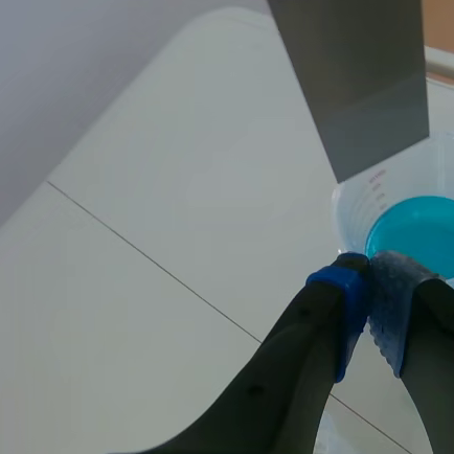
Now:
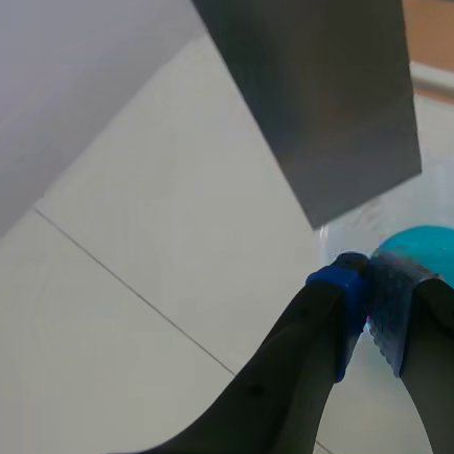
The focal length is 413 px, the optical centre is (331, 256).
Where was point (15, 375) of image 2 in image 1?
[39, 336]
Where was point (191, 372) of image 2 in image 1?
[207, 332]
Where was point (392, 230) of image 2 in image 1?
[394, 200]
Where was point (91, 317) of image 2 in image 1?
[109, 283]
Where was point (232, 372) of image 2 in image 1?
[245, 331]
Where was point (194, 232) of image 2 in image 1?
[205, 204]
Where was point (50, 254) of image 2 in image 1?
[66, 225]
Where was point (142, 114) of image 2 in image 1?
[150, 90]
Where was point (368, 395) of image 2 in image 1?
[371, 350]
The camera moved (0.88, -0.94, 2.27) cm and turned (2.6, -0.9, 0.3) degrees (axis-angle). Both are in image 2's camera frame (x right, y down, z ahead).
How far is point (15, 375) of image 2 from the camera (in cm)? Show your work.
Match in image 1: (39, 336)
Lens distortion: too large to triangulate
Depth by eye ≈ 31.7 cm
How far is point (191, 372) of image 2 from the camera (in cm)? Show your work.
Match in image 1: (207, 332)
Lens distortion: small
With the camera's turn undone = (207, 332) rotated by (-2.6, 0.9, -0.3) degrees = (213, 352)
Disparity in x = 213 - 191 = 22 px
Pixels from centre = 213 - 331 = -118 px
Depth = (focal length · move right - pixels from centre · move ahead) / disparity = (413 · 0.88 - (-118) · 2.27) / 22 = (363.44 - (-267.86)) / 22 = 631.3 / 22 = 28.7 cm
